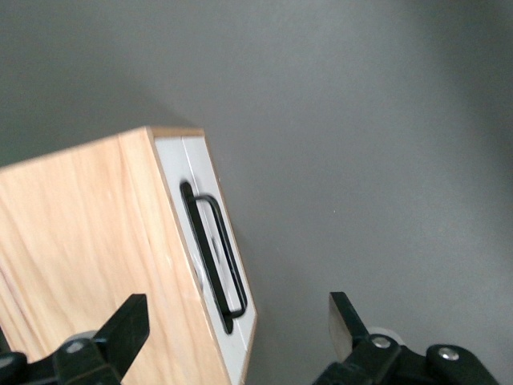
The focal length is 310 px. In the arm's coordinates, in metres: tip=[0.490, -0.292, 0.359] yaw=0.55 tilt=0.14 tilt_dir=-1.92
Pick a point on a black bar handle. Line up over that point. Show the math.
Black bar handle: at (212, 257)
Going straight down, the gripper lands at: (276, 195)
Offset right in the picture ~ -0.073 m
Offset up in the picture ~ -0.054 m
Picture right, in the arm's axes = (cos(yaw), sin(yaw)) = (cos(0.55), sin(0.55)) = (0.853, 0.523)
Picture up, in the arm's axes = (-sin(yaw), cos(yaw)) = (-0.523, 0.853)
Move = offset right * picture right + offset up * picture up = -0.073 * (0.853, 0.523) + (-0.054) * (-0.523, 0.853) = (-0.034, -0.084) m
Goal = tip + move = (0.490, -0.292) + (-0.034, -0.084) = (0.456, -0.376) m
Distance to move = sqrt((-0.034)**2 + (-0.084)**2) = 0.091 m
Lined up already (within 0.02 m)? 0.091 >= 0.02, so no
